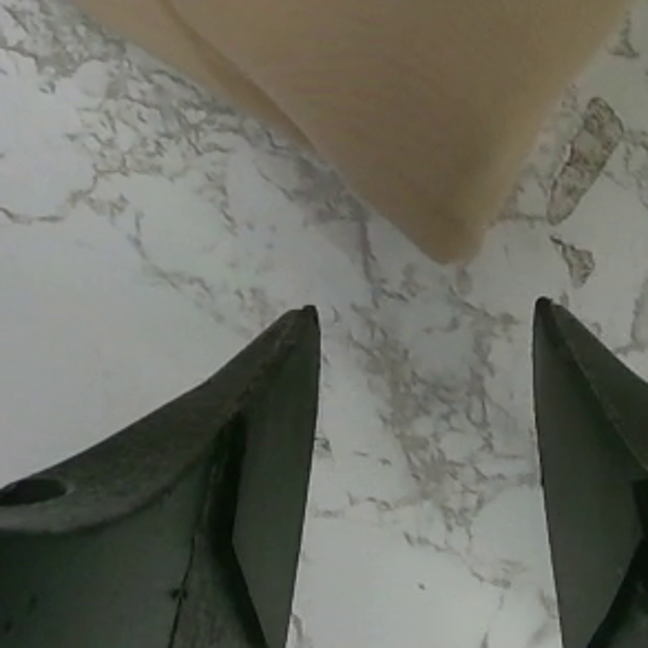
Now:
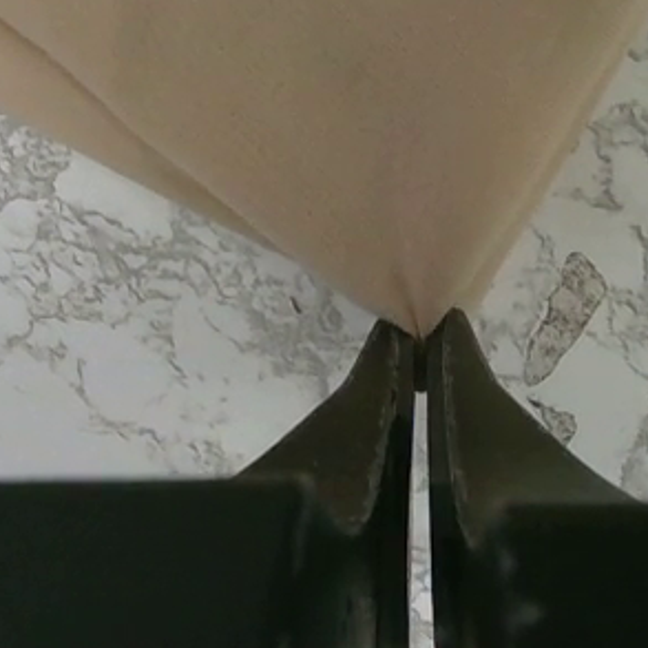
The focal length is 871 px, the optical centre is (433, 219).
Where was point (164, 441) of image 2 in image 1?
[213, 289]
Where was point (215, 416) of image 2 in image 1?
[262, 264]
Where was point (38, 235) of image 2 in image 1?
[107, 94]
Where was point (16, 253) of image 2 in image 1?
[86, 112]
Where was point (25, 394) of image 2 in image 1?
[85, 248]
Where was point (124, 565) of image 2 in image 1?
on the gripper
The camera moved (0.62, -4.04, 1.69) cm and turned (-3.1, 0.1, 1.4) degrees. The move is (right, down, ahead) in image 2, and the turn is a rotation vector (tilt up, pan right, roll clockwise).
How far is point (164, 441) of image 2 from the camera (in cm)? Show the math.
Same point in image 1: (213, 289)
Lens distortion: small
With the camera's turn undone = (213, 289) rotated by (3.1, -0.1, -1.4) degrees = (213, 247)
Disparity in y = 247 - 441 = -194 px
Pixels from centre = 247 - 219 = 28 px
Depth = (focal length × move down - pixels from centre × move ahead) / disparity = (871 × (-4.04) - 28 × 1.69) / (-194) = (-3518.84 - 47.32) / (-194) = -3566.16 / (-194) = 18.4 cm
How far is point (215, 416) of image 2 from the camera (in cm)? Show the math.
Same point in image 1: (262, 264)
Lens distortion: small
With the camera's turn undone = (262, 264) rotated by (3.1, -0.1, -1.4) degrees = (261, 221)
Disparity in y = 221 - 416 = -195 px
Pixels from centre = 221 - 219 = 2 px
Depth = (focal length × move down - pixels from centre × move ahead) / disparity = (871 × (-4.04) - 2 × 1.69) / (-195) = (-3518.84 - 3.38) / (-195) = -3522.22 / (-195) = 18.1 cm
